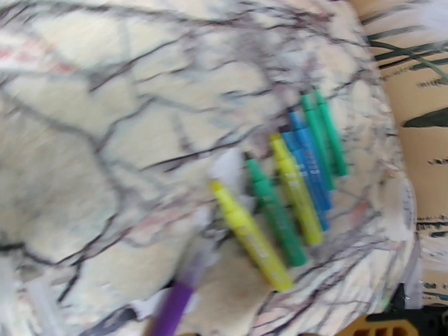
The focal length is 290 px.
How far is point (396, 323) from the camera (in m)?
0.140
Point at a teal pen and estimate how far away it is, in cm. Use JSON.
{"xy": [340, 166], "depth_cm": 34.3}
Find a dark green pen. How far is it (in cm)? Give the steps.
Location: (280, 223)
Edge pixels: (245, 153), (301, 265)
Span in pixels = sqrt((301 - 245)^2 + (265 - 153)^2) = 125 px
True span ≈ 11.5 cm
Depth = focal length * true span / span in pixels = 290 * 11.5 / 125 = 26.7 cm
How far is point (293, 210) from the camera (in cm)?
28.6
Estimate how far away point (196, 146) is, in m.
0.211
